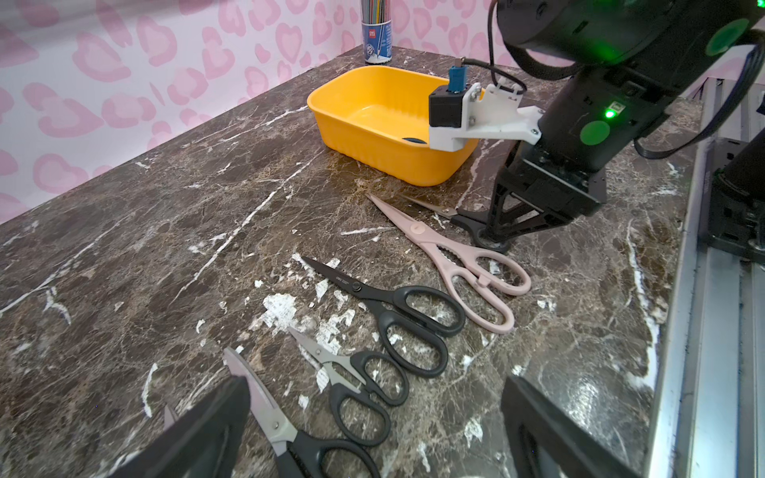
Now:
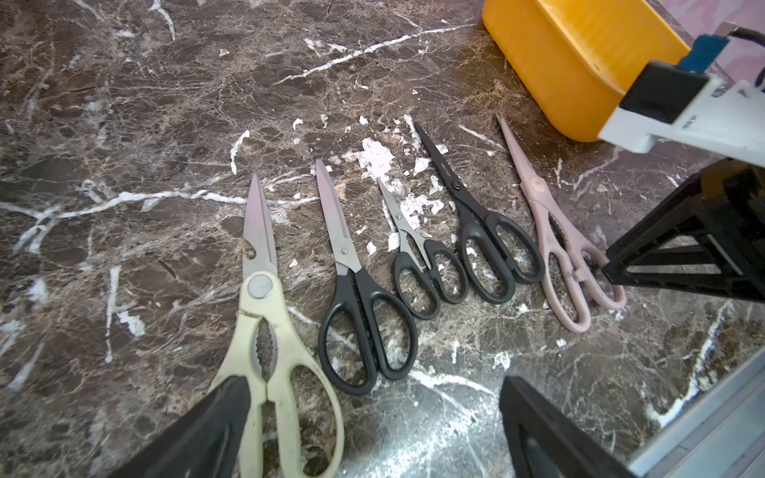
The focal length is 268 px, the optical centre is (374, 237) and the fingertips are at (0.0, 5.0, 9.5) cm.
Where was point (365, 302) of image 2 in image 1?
[313, 471]
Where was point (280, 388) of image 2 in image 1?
out of view
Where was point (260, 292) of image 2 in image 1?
out of view
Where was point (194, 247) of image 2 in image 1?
out of view
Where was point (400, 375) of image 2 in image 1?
out of view
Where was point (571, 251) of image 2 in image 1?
[468, 265]
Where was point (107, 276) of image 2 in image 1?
out of view
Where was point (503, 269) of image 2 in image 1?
[429, 336]
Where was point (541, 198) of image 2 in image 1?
[424, 237]
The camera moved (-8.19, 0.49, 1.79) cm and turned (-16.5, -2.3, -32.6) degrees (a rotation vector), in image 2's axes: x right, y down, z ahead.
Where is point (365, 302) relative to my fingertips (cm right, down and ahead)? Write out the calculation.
Same point in image 1: (313, 471)
Lens distortion: small
With the camera's turn undone = (313, 471) rotated by (16.5, 2.3, 32.6) degrees = (254, 309)
Disparity in x = 254 - 365 = -111 px
Pixels from centre = 254 - 374 = -120 px
Depth = (focal length * move right - pixels from centre * move ahead) / disparity = (268 * (-8.19) - (-120) * 1.79) / (-111) = (-2194.92 - (-214.8)) / (-111) = -1980.12 / (-111) = 17.8 cm
Right of the camera ≈ -0.6 cm
Down from the camera ≈ 4.1 cm
From the fingertips = (right, down, depth) - fingertips = (-0.6, 4.1, 17.8) - (0.0, 5.0, 9.5) = (-0.6, -0.9, 8.3) cm
Would the fingertips close on that exact spot? no
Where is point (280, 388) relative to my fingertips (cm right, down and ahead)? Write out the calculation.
Same point in image 1: out of view, so can't triangulate
Depth by eye ≈ 15.7 cm
Right of the camera ≈ -5.5 cm
Down from the camera ≈ 8.3 cm
From the fingertips = (right, down, depth) - fingertips = (-5.5, 8.3, 15.7) - (0.0, 5.0, 9.5) = (-5.5, 3.3, 6.2) cm
Would the fingertips close on that exact spot? no
